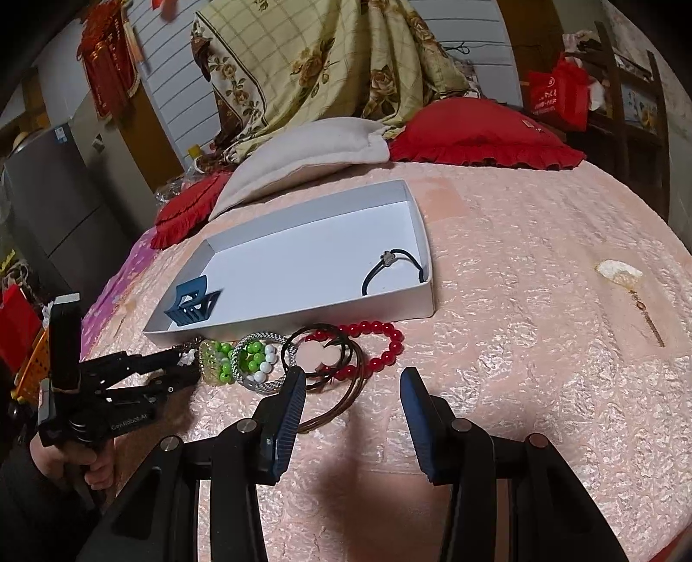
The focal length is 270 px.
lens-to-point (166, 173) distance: 113.4 cm
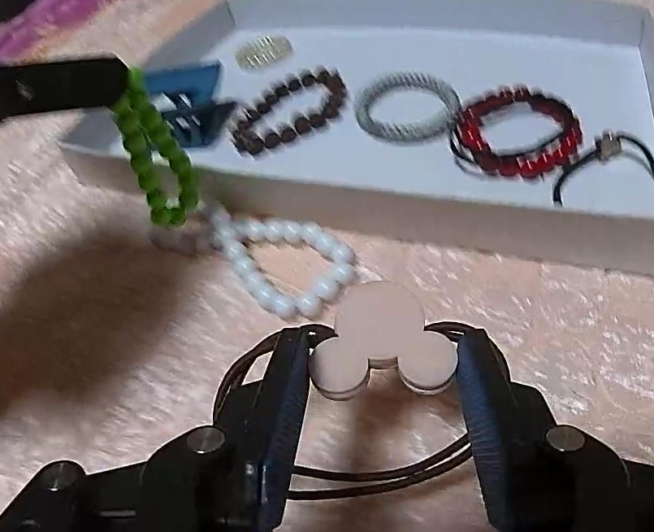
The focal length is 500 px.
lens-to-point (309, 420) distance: 16.3 cm
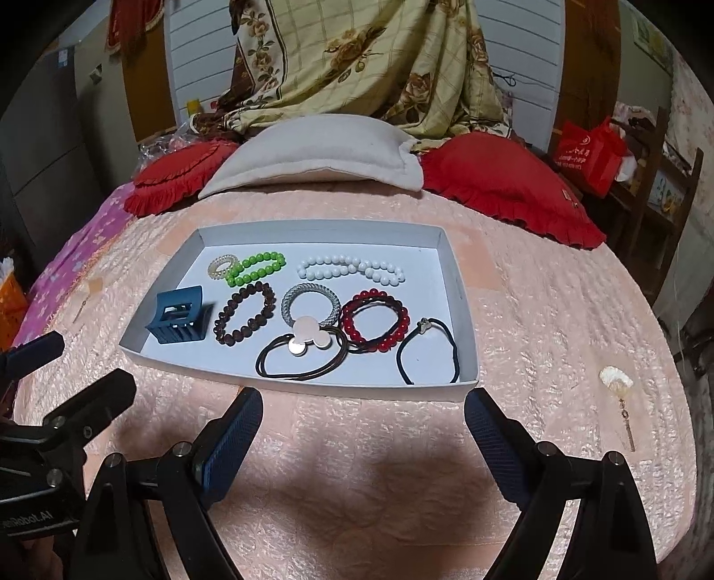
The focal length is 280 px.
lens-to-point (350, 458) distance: 17.7 cm
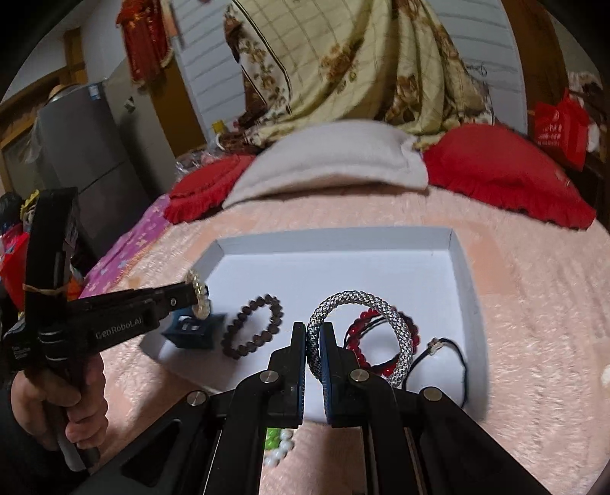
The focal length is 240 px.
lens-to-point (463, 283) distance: 19.0 cm
